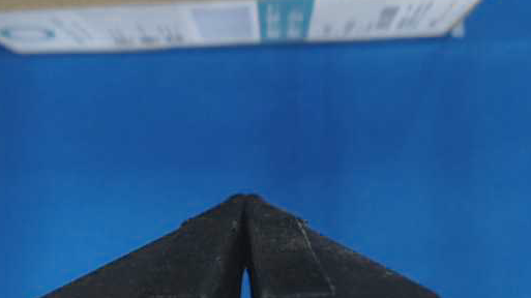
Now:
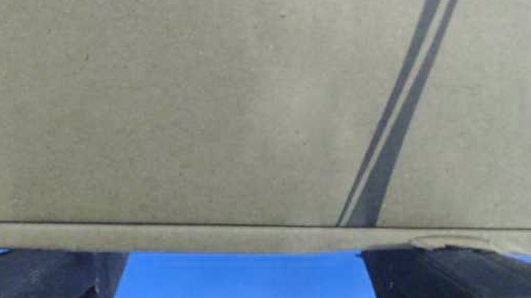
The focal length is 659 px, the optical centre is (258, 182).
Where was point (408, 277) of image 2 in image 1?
on the gripper
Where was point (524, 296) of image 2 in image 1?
on the gripper
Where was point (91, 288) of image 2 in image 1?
on the gripper
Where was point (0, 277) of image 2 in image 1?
on the gripper
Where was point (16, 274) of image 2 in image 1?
on the gripper
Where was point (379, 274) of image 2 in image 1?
on the gripper
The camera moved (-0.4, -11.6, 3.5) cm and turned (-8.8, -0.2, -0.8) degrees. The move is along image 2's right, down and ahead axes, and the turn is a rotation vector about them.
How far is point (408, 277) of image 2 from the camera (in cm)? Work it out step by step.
In image 1: it moves with the camera, so can't triangulate
Depth by eye ~ 12.8 cm
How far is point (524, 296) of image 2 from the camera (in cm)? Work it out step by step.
In image 1: it moves with the camera, so can't triangulate
Depth by eye ~ 9.7 cm
